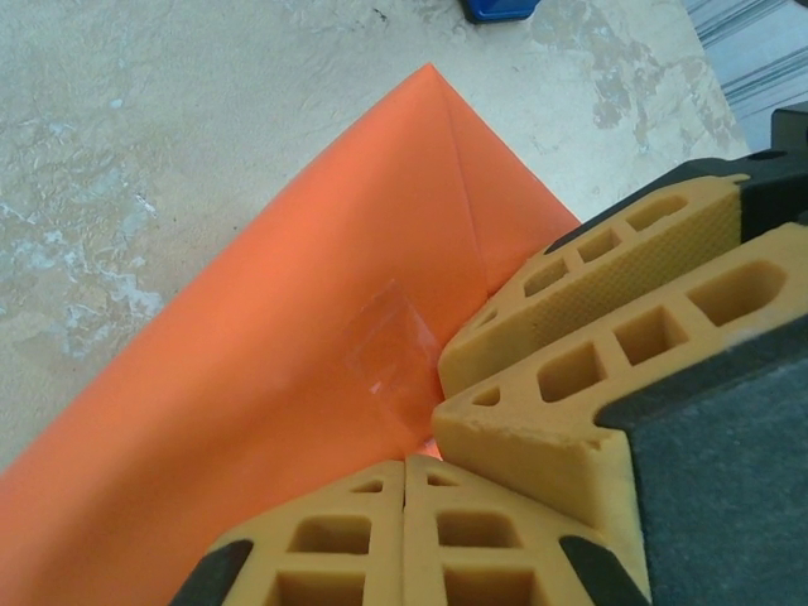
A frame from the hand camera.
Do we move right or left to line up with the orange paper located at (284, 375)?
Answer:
Left
